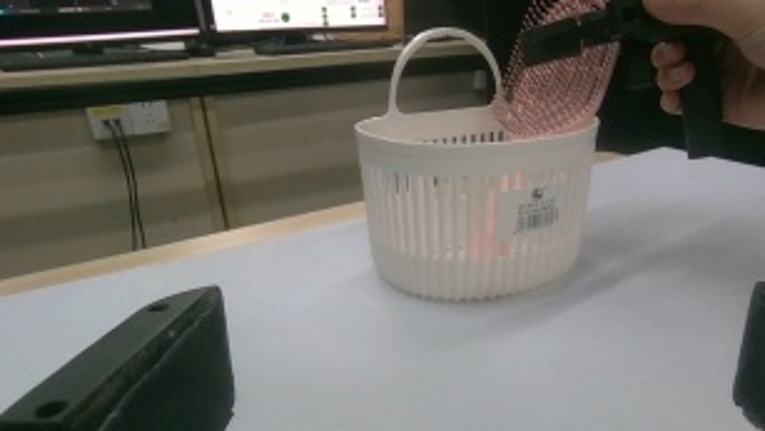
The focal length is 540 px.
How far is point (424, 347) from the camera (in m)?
0.296
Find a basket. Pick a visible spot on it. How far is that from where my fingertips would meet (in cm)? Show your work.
Where the fingertips would meet: at (476, 307), depth ≈ 11.4 cm
Basket: at (474, 195), depth ≈ 30.3 cm
Ahead = object depth - fingertip depth = 30.3 - 11.4 = 18.9 cm
Right of the fingertips ≈ 1.5 cm
Down from the fingertips ≈ -5.0 cm
Straight-line distance = √(ahead² + right² + down²) = √(18.9² + 1.5² + (-5.0)²) = 19.6 cm
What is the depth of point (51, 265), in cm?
130.2
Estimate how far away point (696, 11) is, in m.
0.304
